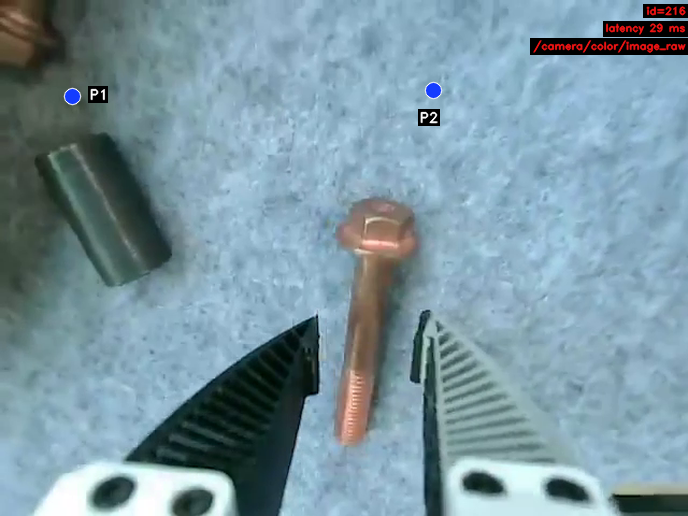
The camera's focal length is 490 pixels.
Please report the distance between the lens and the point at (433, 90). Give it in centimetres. Depth: 10.9 cm.
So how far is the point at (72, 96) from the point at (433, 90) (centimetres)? About 8.3 cm apart.
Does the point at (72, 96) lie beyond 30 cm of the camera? no
